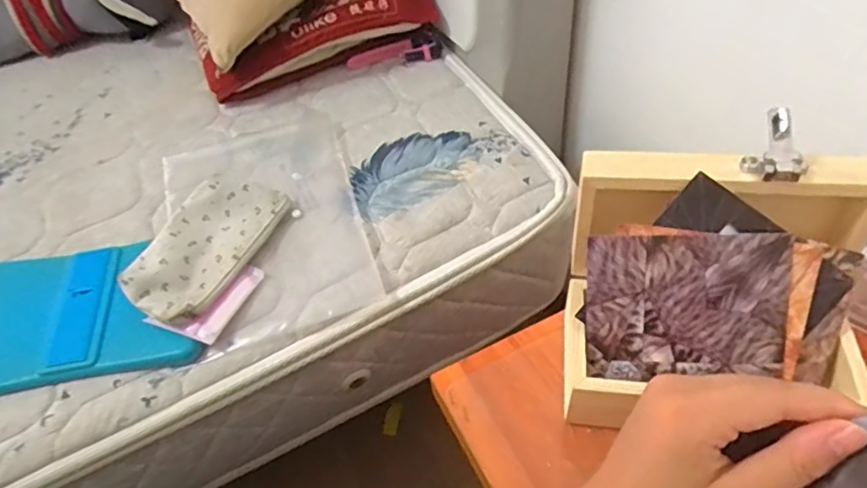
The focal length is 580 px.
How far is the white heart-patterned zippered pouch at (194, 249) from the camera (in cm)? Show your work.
Edges: (259, 183), (145, 313)
Actual span ≈ 20.5 cm
Apparent span = √((259 - 145)² + (313 - 183)²) = 173 px
Distance from the camera = focal length · actual span / apparent span = 580 · 20.5 / 173 = 68.7 cm
